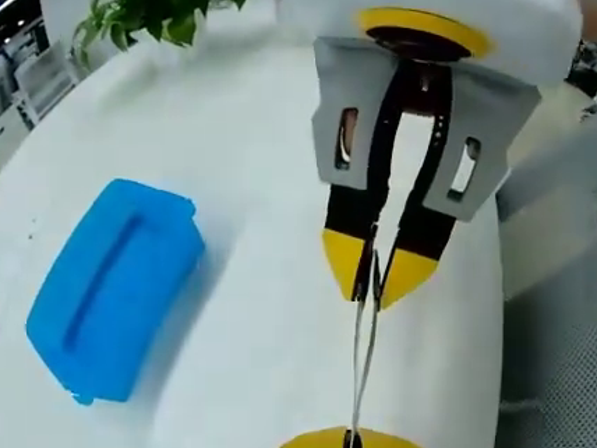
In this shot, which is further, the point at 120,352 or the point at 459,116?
the point at 120,352

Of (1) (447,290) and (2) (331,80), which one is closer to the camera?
(2) (331,80)

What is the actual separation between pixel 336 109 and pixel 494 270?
8.08 inches

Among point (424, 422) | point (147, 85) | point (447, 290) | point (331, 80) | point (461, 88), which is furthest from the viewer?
point (147, 85)

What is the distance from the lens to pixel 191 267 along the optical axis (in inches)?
9.30

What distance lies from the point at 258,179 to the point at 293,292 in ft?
0.422

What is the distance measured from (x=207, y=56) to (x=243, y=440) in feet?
2.210

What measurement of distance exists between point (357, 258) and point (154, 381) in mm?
180

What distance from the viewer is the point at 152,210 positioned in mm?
248

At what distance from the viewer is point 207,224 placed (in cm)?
26.7

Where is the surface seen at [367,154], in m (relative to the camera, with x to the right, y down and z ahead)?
(0.026, -0.028, 0.111)

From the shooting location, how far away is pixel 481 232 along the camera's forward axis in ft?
0.786

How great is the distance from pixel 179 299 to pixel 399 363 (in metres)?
0.179

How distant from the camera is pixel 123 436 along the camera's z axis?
6.20 inches

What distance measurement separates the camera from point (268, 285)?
22.4 cm

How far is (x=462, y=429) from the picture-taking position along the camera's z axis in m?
0.142

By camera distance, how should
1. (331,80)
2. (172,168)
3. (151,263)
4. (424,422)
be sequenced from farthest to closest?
(172,168) > (151,263) > (424,422) > (331,80)

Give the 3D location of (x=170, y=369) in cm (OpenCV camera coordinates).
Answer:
(-10.2, 10.1, 18.9)

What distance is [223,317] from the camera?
21.1 cm

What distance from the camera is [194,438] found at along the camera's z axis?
0.515 ft

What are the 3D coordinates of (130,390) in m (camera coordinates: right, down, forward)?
(-0.139, 0.116, 0.177)

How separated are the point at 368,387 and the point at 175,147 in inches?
13.55

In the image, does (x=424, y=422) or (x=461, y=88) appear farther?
(x=424, y=422)
